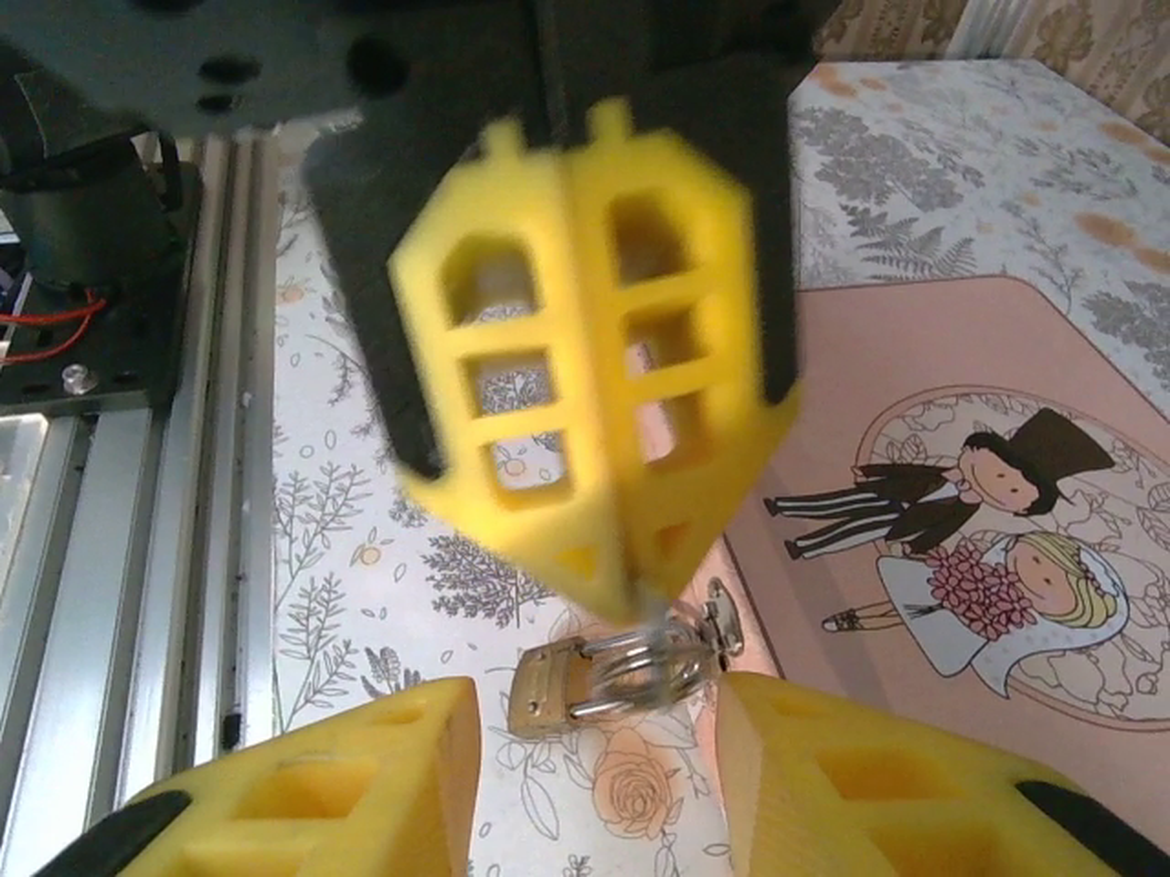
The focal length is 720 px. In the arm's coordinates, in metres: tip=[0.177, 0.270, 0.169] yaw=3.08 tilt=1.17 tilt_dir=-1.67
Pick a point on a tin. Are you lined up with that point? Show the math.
Tin: pixel (914, 366)
Going straight down, the gripper lands: below the picture
Offset right in the picture ≈ 0.122 m
Offset up in the picture ≈ 0.151 m
Picture right, in the arm's axes = (cos(yaw), sin(yaw)) = (cos(3.08), sin(3.08)) = (-0.998, 0.062)
Picture up, in the arm's axes = (-sin(yaw), cos(yaw)) = (-0.062, -0.998)
Move = offset right * picture right + offset up * picture up = 0.122 * (-0.998, 0.062) + 0.151 * (-0.062, -0.998) = (-0.131, -0.143) m
Goal = tip + move = (0.177, 0.270) + (-0.131, -0.143) = (0.046, 0.127) m
Distance to move = sqrt((-0.131)^2 + (-0.143)^2) = 0.194 m
Lined up (within 0.02 m)? 0.194 >= 0.02, so no
